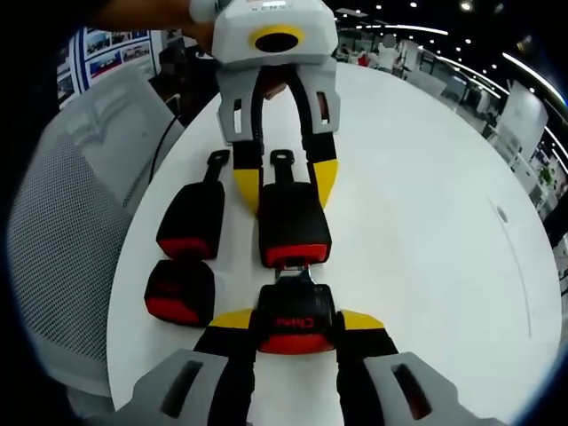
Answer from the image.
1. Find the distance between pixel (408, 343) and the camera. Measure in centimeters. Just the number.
11.1
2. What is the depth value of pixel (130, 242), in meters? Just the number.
0.158
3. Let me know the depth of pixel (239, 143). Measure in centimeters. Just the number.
13.7
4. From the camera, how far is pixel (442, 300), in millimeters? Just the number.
129
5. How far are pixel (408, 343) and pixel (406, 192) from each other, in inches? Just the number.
7.1
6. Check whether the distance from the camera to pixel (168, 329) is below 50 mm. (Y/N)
N
